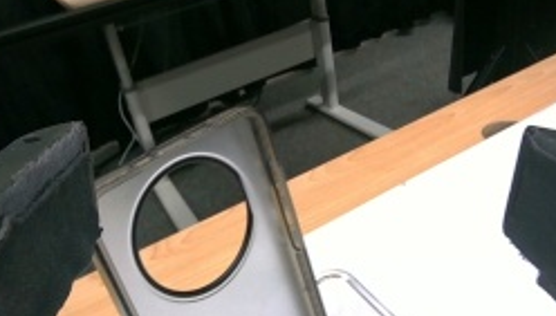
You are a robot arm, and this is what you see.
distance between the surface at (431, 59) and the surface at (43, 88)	1.651 m
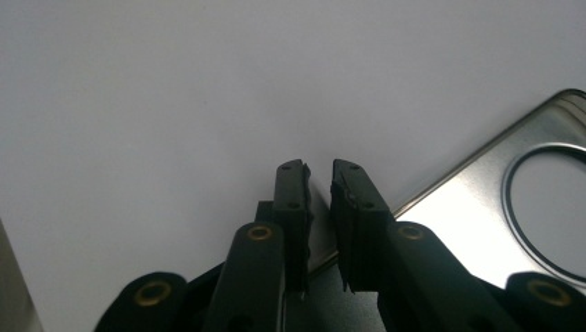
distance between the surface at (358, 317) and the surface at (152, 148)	0.129 m
